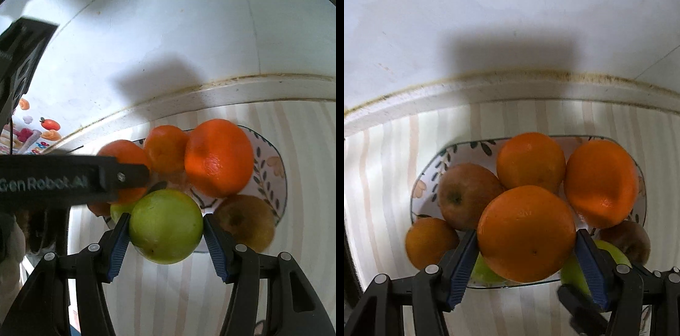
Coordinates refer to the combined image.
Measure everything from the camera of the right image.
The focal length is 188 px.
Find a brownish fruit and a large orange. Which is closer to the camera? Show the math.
Brownish fruit: at (629, 241), depth ≈ 15.6 cm
Large orange: at (526, 232), depth ≈ 9.7 cm
Comparison: 9.7 < 15.6
Closer: large orange
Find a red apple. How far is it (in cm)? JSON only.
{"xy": [463, 195], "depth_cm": 14.0}
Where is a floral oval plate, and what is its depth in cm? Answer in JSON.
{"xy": [423, 189], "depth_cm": 17.9}
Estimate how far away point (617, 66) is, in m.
0.16
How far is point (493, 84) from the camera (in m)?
0.17
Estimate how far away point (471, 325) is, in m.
0.20
